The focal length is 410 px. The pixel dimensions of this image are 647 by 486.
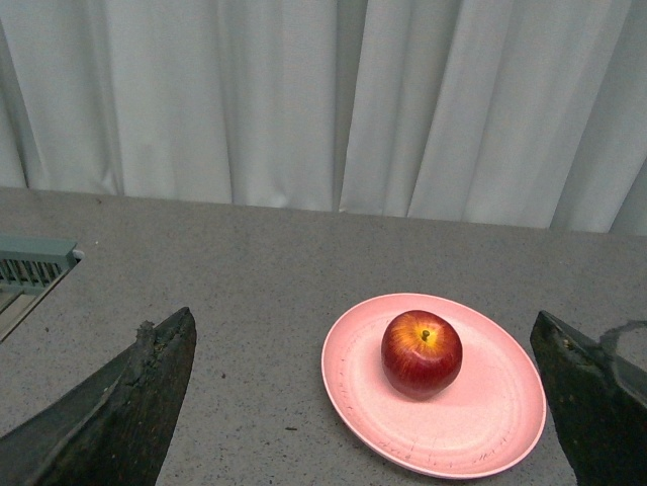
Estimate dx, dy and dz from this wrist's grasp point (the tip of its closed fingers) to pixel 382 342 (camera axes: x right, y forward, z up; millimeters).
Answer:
(50, 308, -77)

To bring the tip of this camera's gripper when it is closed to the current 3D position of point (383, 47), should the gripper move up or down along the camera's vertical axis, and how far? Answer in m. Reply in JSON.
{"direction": "up", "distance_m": 0.316}

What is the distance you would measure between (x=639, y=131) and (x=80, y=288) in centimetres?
88.0

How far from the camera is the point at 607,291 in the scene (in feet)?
1.954

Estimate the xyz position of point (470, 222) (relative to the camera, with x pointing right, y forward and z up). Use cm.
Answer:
(27.6, 75.4, 5.0)

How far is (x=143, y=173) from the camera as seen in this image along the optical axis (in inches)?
29.58

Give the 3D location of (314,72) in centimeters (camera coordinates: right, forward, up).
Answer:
(-1.3, 62.6, 27.4)

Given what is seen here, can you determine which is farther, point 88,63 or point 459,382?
point 88,63

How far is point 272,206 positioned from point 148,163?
240 mm

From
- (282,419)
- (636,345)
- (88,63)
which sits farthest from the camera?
(88,63)

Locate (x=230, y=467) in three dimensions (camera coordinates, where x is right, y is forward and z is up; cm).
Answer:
(-8.0, 34.7, -18.9)

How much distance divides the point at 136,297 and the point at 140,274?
0.166 ft

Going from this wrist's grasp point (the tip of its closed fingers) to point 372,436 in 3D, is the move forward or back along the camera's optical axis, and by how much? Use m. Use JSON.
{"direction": "forward", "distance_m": 0.268}

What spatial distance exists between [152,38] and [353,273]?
47.6cm

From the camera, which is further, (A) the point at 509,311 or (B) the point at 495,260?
(B) the point at 495,260

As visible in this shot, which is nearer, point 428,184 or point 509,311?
point 509,311

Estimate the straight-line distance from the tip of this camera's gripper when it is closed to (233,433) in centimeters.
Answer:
32.6

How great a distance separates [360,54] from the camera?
601mm

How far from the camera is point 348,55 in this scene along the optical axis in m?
0.624

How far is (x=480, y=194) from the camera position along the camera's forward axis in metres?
0.728

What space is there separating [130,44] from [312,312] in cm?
50.1

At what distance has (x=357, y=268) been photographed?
2.003ft

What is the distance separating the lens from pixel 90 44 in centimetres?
64.4

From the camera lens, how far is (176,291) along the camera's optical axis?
54.5 centimetres

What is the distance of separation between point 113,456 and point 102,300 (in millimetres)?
522

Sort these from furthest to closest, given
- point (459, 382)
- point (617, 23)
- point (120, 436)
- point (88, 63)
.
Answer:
point (88, 63)
point (617, 23)
point (459, 382)
point (120, 436)

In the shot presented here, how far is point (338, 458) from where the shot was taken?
358 mm
